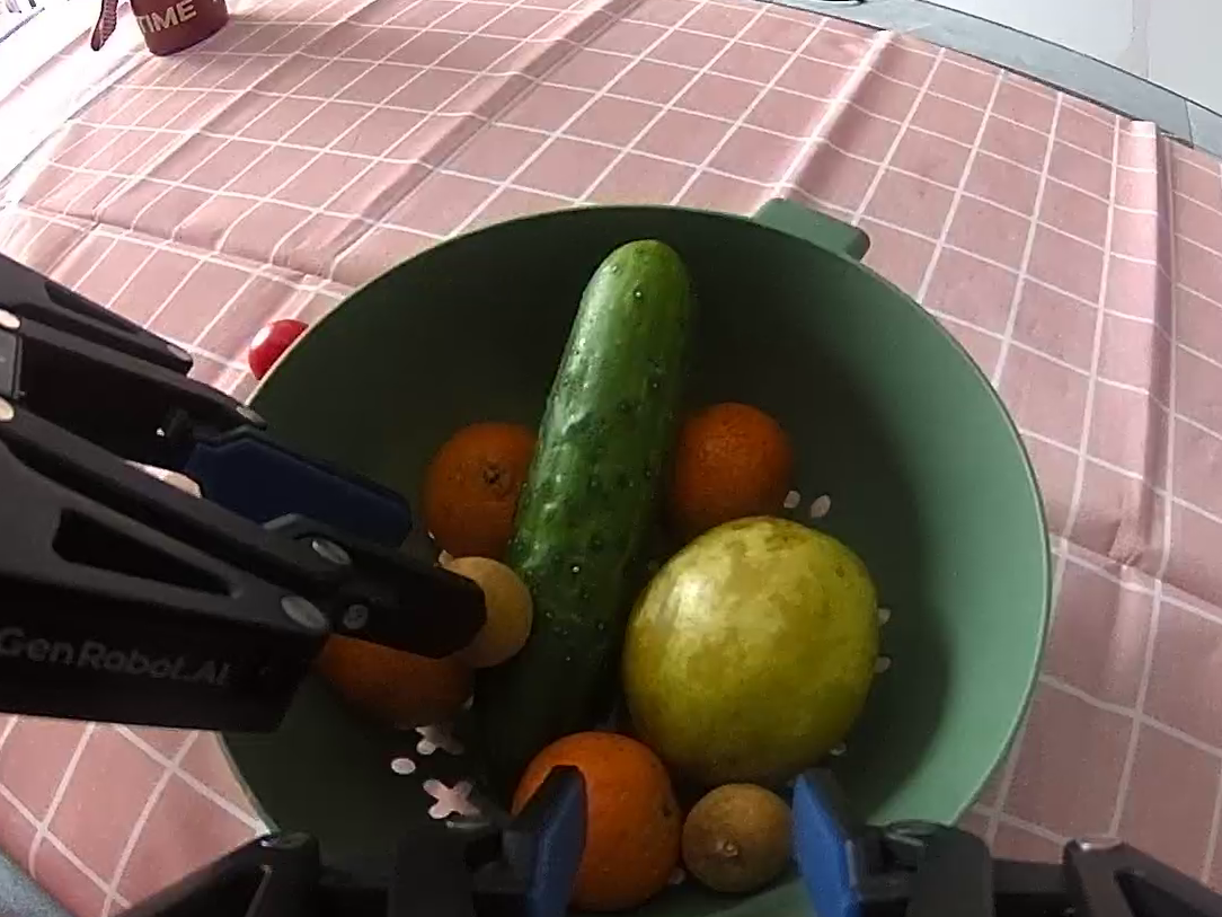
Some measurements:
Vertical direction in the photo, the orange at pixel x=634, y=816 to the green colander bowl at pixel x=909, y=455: up.
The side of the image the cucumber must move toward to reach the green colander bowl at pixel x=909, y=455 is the right.
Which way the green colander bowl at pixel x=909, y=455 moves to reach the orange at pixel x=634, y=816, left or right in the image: left.
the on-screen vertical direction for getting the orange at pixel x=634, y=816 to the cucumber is up
